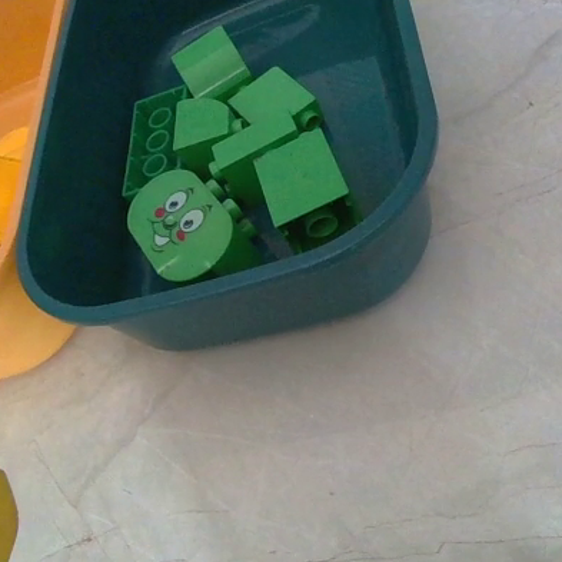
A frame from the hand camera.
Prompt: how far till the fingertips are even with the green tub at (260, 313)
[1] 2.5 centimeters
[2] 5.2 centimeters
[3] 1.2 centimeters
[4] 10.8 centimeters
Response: 4

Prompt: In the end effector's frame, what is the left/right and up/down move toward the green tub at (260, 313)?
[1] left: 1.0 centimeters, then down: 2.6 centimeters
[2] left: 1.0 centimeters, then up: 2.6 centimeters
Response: 1

